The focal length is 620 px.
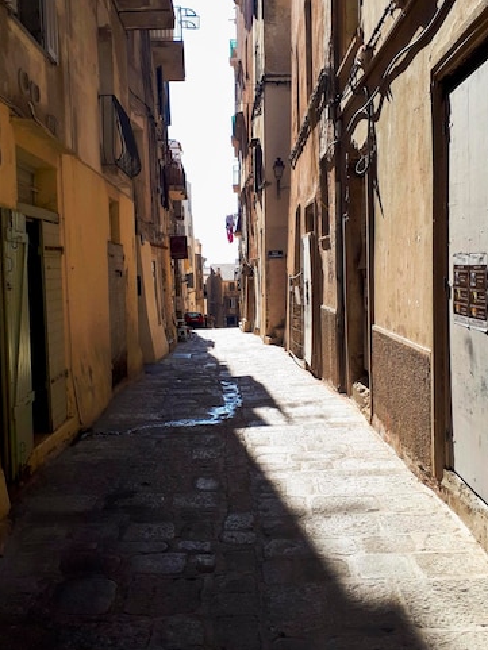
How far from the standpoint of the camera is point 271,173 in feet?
53.7

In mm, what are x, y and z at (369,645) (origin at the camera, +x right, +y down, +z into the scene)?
(511, 1303, 2591)

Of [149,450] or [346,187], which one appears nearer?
[149,450]

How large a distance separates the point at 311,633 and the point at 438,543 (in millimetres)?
1109

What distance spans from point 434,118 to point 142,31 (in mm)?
10878

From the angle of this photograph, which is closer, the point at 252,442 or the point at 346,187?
the point at 252,442

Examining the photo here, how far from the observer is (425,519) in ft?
12.5

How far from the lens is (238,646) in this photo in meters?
2.61

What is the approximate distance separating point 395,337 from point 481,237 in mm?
1912

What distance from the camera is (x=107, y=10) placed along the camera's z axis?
335 inches

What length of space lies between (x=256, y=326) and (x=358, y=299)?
1486 centimetres

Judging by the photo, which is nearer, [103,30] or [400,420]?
[400,420]

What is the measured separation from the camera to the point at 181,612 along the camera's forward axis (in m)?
2.87

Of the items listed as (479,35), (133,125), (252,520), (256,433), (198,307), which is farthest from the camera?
(198,307)

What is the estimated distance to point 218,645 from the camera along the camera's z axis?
2.62 m

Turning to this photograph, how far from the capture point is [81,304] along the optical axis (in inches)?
264

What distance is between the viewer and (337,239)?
7.80 meters

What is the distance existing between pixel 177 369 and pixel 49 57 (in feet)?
22.6

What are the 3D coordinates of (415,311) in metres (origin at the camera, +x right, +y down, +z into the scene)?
(1.27, -0.10, 4.64)

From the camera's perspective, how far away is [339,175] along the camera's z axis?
7702mm

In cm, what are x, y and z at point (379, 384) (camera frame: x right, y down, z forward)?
(125, 55, 581)

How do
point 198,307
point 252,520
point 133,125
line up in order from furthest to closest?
point 198,307 → point 133,125 → point 252,520

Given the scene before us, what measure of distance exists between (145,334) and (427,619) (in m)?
10.5
